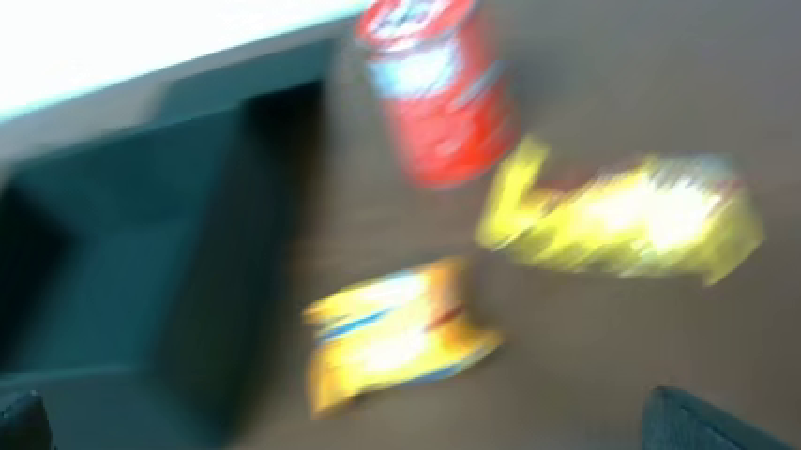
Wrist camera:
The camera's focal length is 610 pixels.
left or right for the yellow packet @ 398,336
(a) left (b) right
Answer:
b
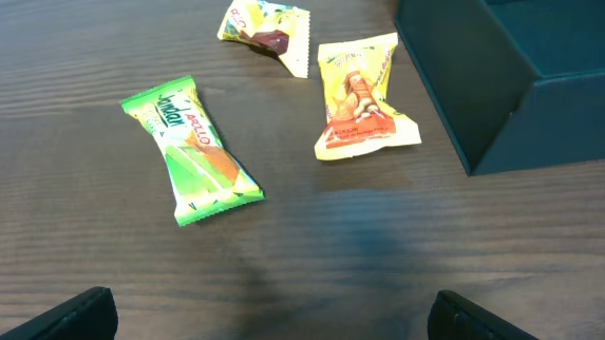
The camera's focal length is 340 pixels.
left or right for the green packet @ 214,186
(a) left (b) right
Answer:
a
